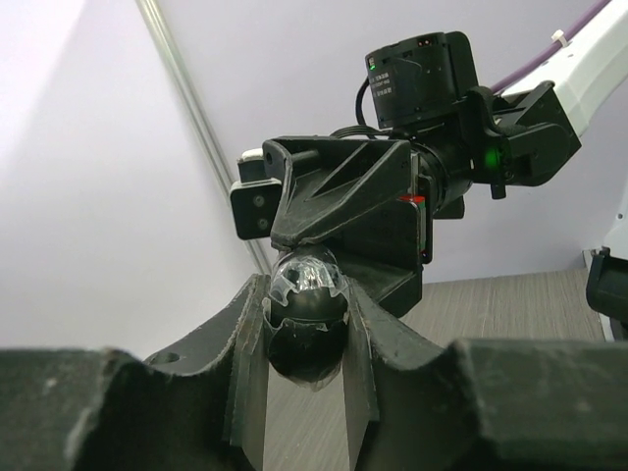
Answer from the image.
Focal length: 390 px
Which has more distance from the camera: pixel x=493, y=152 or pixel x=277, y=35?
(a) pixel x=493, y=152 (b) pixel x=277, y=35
(b) pixel x=277, y=35
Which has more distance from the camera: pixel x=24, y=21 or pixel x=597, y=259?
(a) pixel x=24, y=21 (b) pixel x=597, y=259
(a) pixel x=24, y=21
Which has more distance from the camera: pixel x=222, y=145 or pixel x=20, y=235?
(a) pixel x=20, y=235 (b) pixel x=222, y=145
(b) pixel x=222, y=145
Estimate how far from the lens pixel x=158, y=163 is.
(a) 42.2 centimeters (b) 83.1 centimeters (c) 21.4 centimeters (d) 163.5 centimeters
(b) 83.1 centimeters
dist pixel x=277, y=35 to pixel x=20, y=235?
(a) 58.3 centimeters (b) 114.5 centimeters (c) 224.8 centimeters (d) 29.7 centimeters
(a) 58.3 centimeters
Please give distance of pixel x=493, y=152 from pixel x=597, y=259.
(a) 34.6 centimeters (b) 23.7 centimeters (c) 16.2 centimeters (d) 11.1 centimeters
(b) 23.7 centimeters
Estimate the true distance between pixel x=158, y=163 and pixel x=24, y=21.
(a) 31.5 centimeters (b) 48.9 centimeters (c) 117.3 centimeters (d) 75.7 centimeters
(a) 31.5 centimeters
